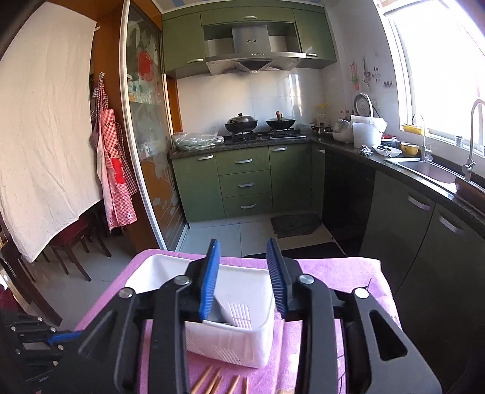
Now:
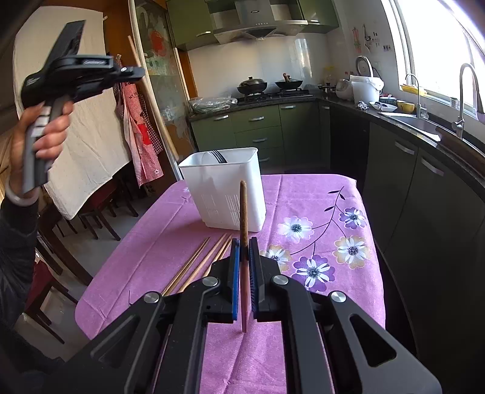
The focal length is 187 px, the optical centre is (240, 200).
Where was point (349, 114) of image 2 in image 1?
[351, 160]
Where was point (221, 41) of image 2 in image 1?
[212, 71]
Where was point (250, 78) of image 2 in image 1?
[240, 115]
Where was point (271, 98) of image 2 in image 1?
[261, 138]
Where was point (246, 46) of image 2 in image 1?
[238, 79]
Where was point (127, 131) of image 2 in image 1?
[100, 164]
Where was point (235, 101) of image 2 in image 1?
[222, 139]
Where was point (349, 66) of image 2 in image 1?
[344, 104]
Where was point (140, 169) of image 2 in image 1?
[111, 211]
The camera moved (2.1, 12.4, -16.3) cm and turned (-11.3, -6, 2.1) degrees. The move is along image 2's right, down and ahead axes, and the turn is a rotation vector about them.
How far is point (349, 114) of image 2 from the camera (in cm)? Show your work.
Match in image 1: (351, 160)
Lens distortion: too large to triangulate
Depth: about 100.0 cm
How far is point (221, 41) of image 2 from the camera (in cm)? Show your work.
Match in image 1: (212, 71)
Lens distortion: too large to triangulate
Depth: about 151.0 cm
